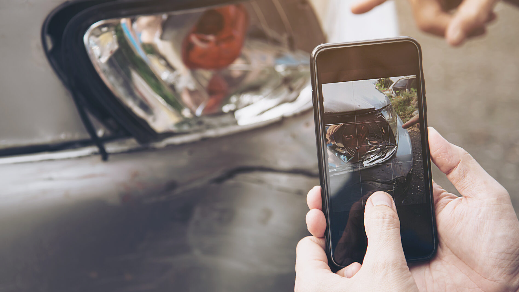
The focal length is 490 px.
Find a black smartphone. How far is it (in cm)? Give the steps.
Position in the image: (373, 142)
Endpoints: (363, 259), (365, 41)
Size in pixels = √((365 - 363)² + (259 - 41)²) = 218 px
True size ≈ 13.3 cm
Distance = focal length × true size / size in pixels = 490 × 13.3 / 218 = 29.9 cm
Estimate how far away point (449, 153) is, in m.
0.306
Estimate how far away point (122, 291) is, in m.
0.363
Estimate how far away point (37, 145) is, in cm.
32.9
